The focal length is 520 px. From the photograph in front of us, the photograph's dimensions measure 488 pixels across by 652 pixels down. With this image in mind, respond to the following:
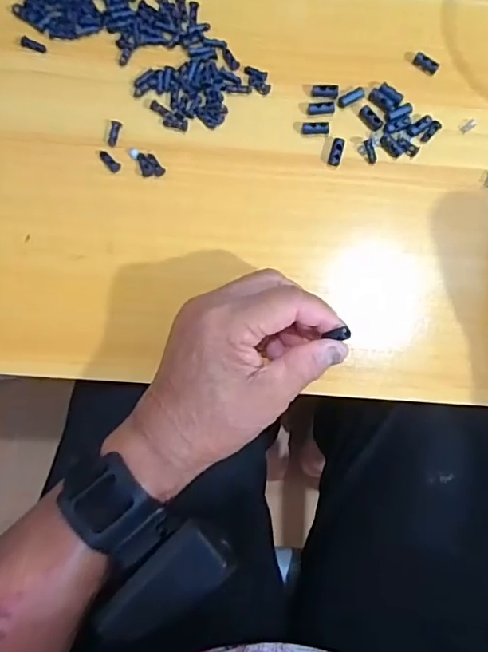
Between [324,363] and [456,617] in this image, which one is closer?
[324,363]

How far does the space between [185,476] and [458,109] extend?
0.995 ft

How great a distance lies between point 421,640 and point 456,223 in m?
0.279

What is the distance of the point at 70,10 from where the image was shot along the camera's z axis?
369mm

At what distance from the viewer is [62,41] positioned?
37.2cm

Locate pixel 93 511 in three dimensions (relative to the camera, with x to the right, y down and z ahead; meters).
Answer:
(-0.070, 0.088, 0.267)

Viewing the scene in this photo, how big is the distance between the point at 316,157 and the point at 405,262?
0.096m

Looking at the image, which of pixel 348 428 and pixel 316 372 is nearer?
pixel 316 372

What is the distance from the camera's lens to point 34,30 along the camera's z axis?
37.3 cm

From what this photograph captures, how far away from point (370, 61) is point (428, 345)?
0.685 feet

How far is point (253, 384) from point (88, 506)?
0.323ft

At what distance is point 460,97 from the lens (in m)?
0.347

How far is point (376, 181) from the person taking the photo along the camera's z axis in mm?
348

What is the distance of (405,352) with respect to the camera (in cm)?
33.9

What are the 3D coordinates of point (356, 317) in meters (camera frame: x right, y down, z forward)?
(0.078, -0.008, 0.344)

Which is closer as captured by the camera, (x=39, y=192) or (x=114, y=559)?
(x=114, y=559)

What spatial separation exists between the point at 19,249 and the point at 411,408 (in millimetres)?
290

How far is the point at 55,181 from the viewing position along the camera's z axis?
14.06 inches

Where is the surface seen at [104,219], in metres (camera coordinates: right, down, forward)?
(-0.090, -0.073, 0.356)

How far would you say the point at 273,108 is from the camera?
357 millimetres

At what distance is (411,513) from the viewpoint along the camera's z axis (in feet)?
1.208
